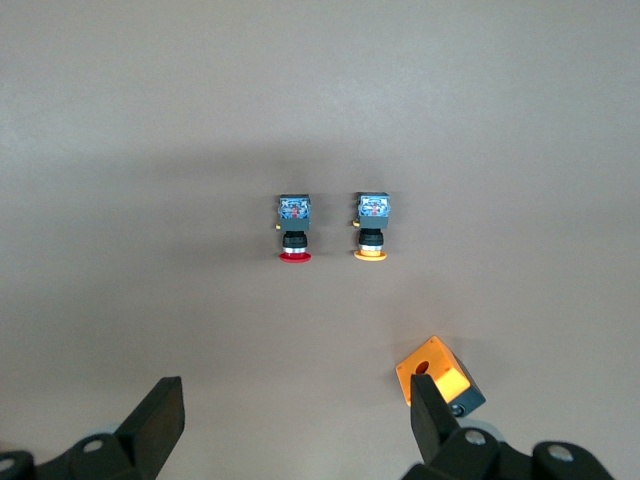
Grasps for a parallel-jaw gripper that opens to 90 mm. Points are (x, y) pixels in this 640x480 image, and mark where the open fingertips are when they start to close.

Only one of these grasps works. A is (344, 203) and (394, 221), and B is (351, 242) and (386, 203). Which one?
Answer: A

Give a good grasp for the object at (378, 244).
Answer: [[344, 222], [392, 224]]

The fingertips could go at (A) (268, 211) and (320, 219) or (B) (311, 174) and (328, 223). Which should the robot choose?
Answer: A

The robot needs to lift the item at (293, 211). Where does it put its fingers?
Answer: [[271, 210], [318, 210]]

